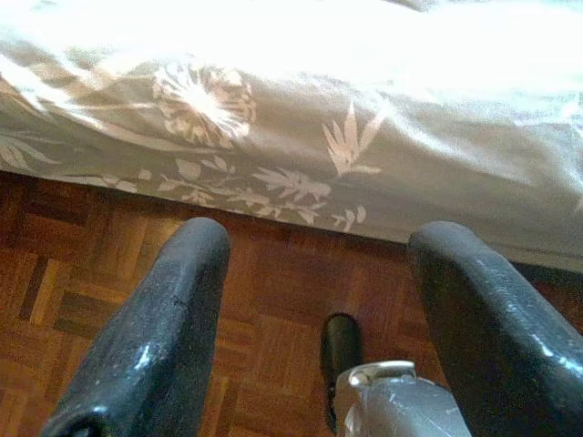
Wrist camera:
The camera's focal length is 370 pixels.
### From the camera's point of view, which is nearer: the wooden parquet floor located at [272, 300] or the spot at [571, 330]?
The spot at [571, 330].

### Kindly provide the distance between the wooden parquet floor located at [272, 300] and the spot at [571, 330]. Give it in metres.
Approximately 0.641 metres.

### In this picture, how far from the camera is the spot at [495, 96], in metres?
Approximately 0.269 metres.

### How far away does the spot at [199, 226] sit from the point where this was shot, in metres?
Approximately 0.095 metres.

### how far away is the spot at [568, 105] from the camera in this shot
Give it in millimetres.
Approximately 265 millimetres.

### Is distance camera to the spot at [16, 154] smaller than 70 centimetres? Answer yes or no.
Yes.

